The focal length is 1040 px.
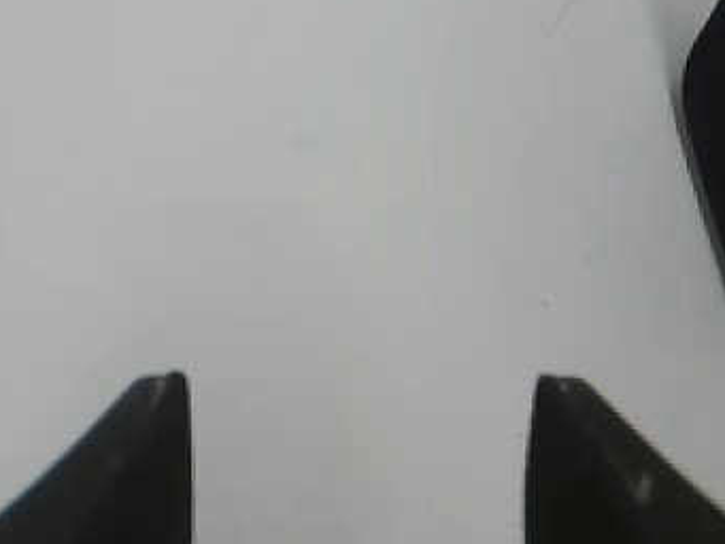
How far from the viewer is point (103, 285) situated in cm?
44.0

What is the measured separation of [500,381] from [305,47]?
0.699 ft

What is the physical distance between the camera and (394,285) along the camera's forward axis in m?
0.44

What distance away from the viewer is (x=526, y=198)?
472 millimetres

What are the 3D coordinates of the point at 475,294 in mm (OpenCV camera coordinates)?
(47, 9, 441)

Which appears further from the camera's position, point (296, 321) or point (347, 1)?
point (347, 1)

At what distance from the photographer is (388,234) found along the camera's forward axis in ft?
1.51

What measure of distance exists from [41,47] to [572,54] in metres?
0.27

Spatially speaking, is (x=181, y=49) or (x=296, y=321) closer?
(x=296, y=321)

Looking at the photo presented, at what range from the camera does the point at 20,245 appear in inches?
17.79

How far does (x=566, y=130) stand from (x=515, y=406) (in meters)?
0.15

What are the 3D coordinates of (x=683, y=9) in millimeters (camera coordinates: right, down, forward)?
(172, -141, 556)

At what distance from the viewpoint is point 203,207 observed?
467 millimetres

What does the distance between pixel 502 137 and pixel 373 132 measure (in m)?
0.06

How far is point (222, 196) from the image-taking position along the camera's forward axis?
0.47 m

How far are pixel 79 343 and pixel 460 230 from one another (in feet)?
0.55

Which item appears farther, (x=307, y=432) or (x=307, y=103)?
(x=307, y=103)

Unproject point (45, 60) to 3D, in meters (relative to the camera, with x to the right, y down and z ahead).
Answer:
(-0.161, -0.108, 0.522)

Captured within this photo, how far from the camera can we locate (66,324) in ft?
1.41

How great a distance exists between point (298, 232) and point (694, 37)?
240 mm

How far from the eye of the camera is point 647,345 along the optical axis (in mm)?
426
